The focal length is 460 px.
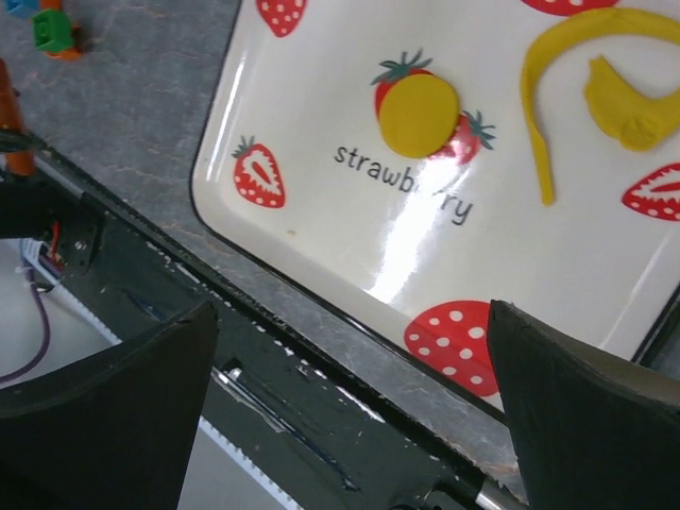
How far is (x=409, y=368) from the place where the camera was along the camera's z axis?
32.0 centimetres

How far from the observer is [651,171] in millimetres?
236

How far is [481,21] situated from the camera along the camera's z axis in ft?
0.905

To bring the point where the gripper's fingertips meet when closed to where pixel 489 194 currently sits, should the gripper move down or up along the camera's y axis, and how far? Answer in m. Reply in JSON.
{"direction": "up", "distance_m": 0.055}

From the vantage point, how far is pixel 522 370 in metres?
0.115

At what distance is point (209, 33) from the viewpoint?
39.6 centimetres

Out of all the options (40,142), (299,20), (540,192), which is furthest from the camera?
(40,142)

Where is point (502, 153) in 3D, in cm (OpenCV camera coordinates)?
(9.9, -6.2, 27.5)

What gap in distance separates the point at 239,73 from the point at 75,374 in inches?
13.05

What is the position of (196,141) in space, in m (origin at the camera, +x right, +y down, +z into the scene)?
(-0.128, -0.101, 0.414)

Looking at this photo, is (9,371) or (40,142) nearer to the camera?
(40,142)

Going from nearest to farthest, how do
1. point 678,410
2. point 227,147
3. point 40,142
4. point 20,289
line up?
point 678,410 < point 227,147 < point 40,142 < point 20,289

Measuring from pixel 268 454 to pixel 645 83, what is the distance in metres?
0.374

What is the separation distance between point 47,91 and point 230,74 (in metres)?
0.299

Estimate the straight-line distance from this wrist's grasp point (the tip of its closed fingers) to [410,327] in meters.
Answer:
0.171

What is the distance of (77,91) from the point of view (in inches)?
19.85

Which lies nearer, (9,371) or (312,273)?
(312,273)

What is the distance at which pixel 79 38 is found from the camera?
1.626 feet

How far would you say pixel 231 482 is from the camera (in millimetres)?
418

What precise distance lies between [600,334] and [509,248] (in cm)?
7.0

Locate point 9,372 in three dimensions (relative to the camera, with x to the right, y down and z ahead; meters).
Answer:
(-0.440, 0.157, 0.619)

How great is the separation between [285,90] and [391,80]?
0.090 metres

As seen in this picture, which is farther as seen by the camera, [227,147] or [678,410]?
[227,147]

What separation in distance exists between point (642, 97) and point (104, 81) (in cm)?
47.7

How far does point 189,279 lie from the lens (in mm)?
430

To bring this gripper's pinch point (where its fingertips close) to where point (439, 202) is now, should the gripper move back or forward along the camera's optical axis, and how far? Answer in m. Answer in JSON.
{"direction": "forward", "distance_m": 0.149}

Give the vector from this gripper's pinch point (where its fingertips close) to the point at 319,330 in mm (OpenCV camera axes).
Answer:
(-20, 41, 209)
